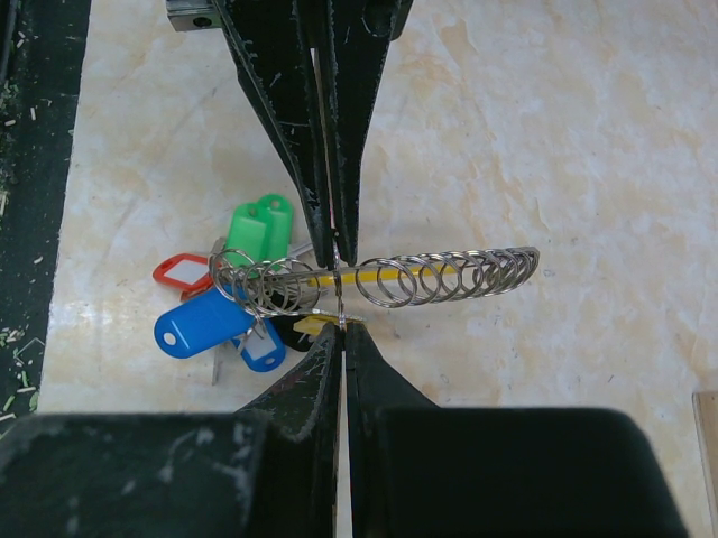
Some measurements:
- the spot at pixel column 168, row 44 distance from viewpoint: 0.260 m
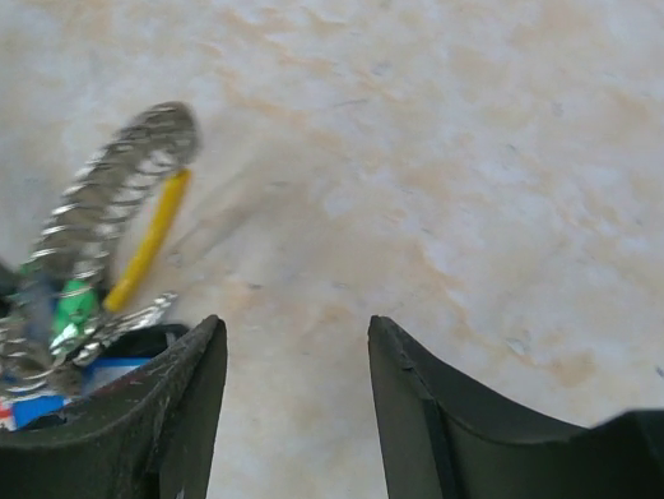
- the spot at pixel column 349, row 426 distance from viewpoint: 0.231 m
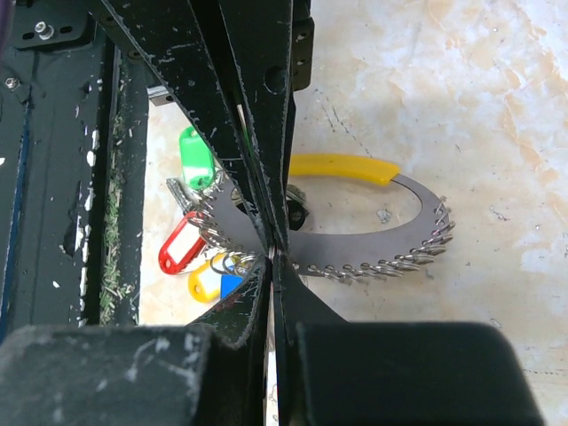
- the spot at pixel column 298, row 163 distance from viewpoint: 0.221 m
